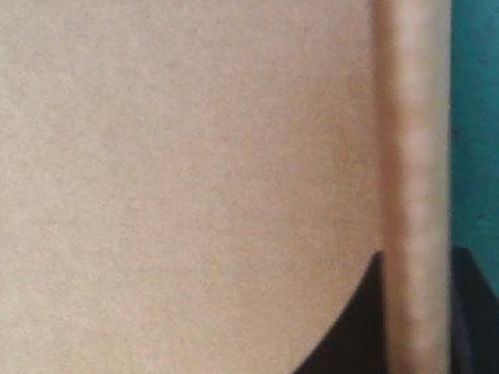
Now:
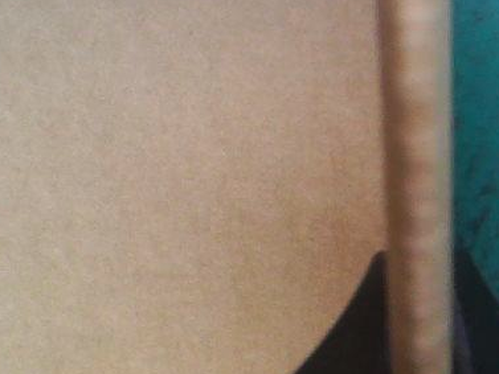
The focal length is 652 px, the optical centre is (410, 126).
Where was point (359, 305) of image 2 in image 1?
on the gripper
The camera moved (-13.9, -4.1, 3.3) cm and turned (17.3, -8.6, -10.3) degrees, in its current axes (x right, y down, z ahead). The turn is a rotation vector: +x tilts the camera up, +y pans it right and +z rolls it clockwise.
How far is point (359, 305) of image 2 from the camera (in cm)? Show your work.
Match in image 1: it moves with the camera, so can't triangulate
Depth ≈ 9.7 cm
